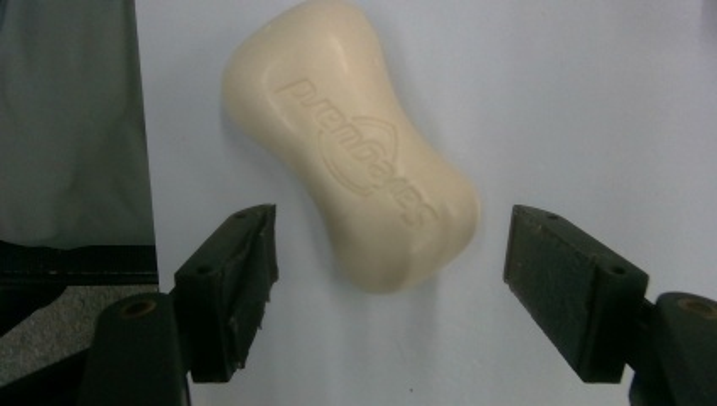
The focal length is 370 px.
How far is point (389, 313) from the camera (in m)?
0.149
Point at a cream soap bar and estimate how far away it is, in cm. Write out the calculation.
Pixel: (350, 148)
Edges: (266, 24), (443, 266)
Size in the image = sqrt((443 - 266)^2 + (266 - 24)^2) = 300 px
Real size ≈ 9.1 cm
Depth = focal length * real size / size in the image = 370 * 9.1 / 300 = 11.2 cm
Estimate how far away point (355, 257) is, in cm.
11.4
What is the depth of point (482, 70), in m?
0.134
